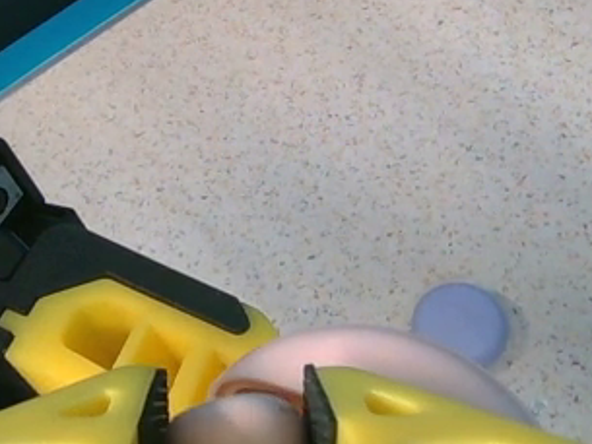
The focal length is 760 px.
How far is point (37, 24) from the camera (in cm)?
73.6
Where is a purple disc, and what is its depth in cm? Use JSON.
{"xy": [460, 317], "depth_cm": 40.3}
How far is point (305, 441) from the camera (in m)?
0.085
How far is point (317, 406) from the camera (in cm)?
8.2
